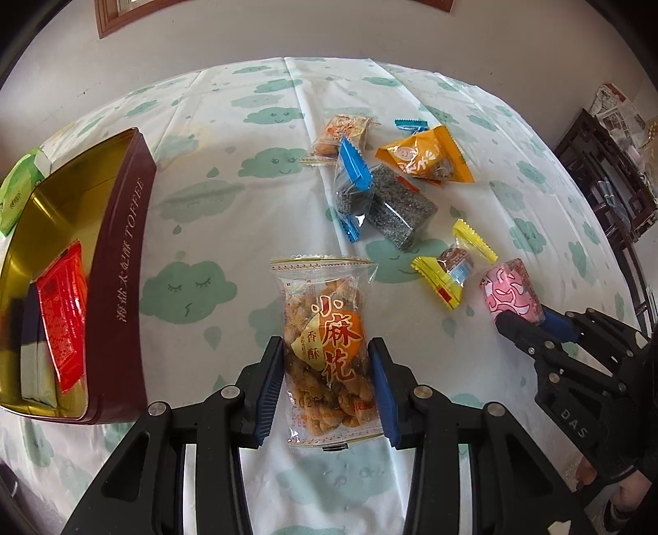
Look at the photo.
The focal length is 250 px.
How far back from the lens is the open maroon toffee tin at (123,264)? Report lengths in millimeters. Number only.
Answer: 125
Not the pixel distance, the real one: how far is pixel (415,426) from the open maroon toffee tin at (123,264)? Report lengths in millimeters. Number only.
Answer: 179
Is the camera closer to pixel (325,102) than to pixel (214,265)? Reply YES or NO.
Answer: NO
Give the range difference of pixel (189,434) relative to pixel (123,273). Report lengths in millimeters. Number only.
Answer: -62
